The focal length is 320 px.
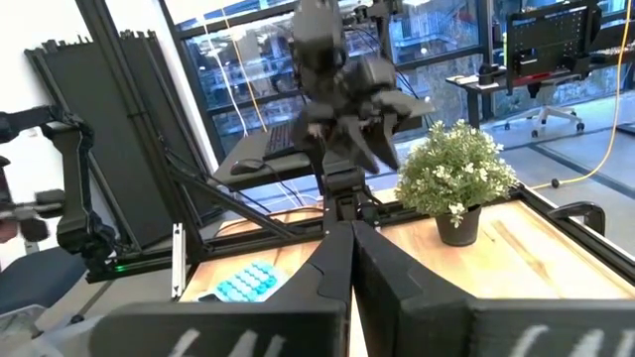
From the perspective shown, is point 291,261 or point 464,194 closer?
point 464,194

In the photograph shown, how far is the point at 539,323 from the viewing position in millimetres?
35

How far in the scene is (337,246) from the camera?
3.29 inches

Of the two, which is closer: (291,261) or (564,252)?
(564,252)

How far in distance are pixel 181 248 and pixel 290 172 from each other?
0.470m

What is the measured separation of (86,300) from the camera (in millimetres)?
2199

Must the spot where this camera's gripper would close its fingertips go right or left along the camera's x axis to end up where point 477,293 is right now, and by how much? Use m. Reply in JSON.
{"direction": "right", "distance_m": 0.223}

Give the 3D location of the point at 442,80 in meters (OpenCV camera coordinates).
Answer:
(1.345, -1.105, 3.621)

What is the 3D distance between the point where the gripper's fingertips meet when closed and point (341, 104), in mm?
310

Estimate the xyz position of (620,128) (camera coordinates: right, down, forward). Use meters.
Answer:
(2.944, -0.495, 3.146)

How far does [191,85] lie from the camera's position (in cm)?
351.3

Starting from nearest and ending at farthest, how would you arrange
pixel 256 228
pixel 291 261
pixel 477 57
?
1. pixel 291 261
2. pixel 256 228
3. pixel 477 57

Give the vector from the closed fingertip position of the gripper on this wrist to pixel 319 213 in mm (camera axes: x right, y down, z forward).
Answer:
(-19, 73, 728)

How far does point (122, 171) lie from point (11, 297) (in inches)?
58.30

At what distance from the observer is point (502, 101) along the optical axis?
11.671 feet

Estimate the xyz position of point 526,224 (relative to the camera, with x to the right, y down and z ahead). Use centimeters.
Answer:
(38.9, 8.8, 60.9)

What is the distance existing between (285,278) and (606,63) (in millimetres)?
2725

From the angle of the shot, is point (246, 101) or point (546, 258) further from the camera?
point (246, 101)

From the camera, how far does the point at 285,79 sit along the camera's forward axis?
12.132 ft

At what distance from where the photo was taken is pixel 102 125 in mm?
2614

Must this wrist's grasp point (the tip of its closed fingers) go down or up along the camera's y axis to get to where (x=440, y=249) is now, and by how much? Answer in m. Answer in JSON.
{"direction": "down", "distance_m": 0.114}

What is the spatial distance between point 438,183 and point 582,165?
2.899m

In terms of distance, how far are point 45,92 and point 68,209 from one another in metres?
2.649

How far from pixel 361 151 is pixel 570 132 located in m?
3.879

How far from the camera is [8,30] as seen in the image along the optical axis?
8.033 ft

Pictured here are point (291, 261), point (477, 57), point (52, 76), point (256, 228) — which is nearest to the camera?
point (291, 261)

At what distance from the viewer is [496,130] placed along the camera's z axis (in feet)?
11.881
